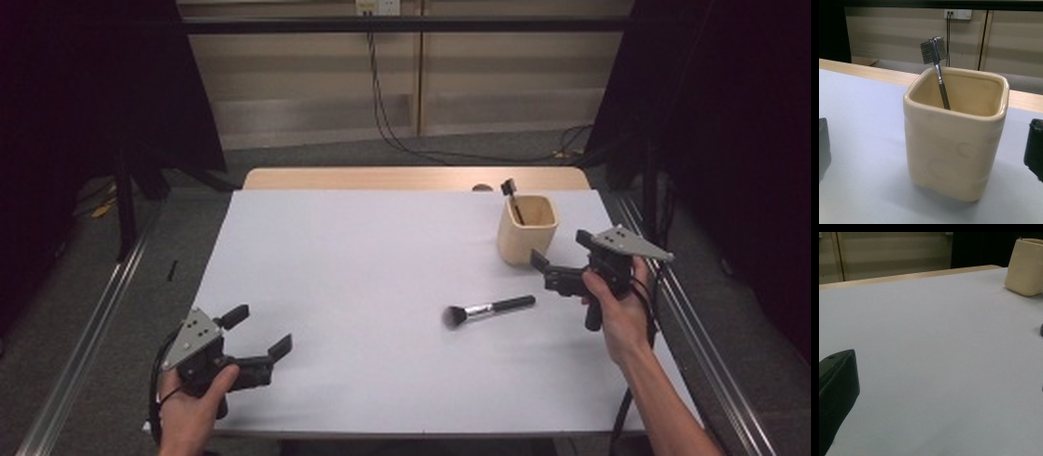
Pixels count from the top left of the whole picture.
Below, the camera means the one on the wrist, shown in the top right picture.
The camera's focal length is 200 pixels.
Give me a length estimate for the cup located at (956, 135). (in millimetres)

approx. 127 mm

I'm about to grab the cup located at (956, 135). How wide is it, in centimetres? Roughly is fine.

approx. 8 cm

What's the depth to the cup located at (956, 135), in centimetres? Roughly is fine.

approx. 16 cm

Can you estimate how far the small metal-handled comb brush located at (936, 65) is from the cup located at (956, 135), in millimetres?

approx. 88 mm

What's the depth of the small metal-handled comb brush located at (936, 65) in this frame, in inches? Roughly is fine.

approx. 8 in

